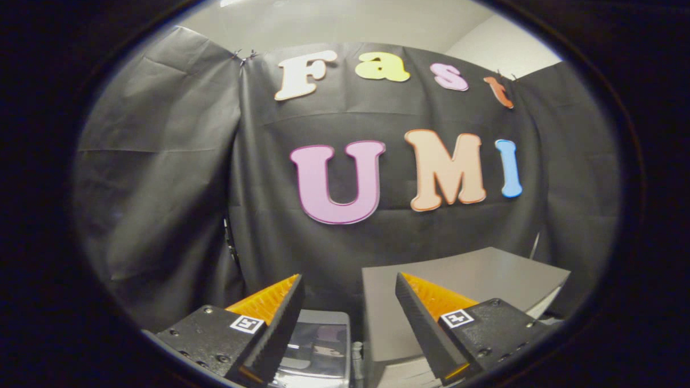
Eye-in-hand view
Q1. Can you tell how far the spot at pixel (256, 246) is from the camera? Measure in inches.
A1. 20.6in

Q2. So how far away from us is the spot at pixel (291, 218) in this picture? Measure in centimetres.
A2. 52.7cm

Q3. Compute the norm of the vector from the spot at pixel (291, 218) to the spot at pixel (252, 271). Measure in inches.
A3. 10.1in

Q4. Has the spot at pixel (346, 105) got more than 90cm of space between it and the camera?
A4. no

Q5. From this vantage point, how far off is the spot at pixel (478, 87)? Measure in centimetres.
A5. 53.0cm

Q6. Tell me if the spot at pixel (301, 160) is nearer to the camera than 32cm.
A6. no

